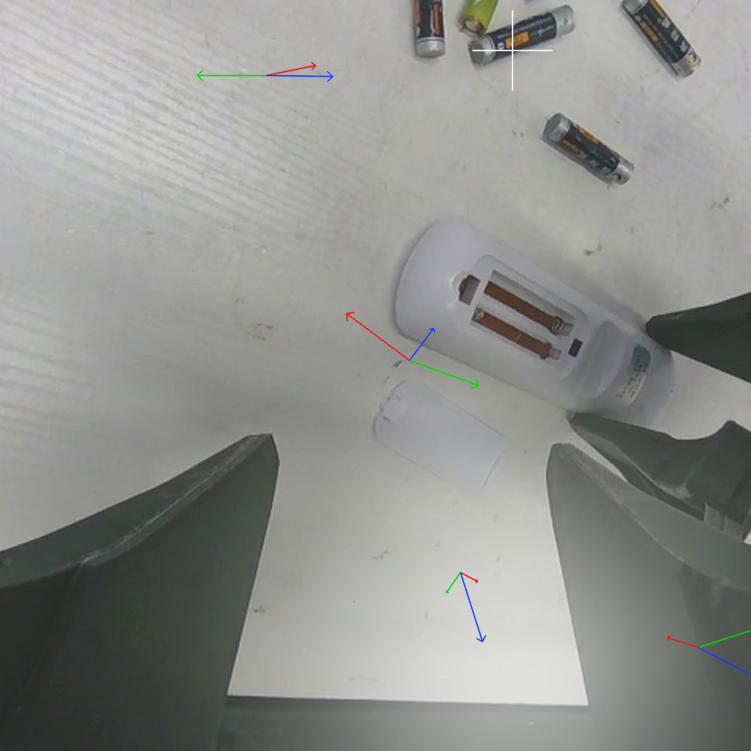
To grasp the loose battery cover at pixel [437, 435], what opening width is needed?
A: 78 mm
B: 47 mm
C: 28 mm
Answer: C: 28 mm
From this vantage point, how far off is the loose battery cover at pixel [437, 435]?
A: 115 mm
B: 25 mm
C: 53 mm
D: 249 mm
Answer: D: 249 mm
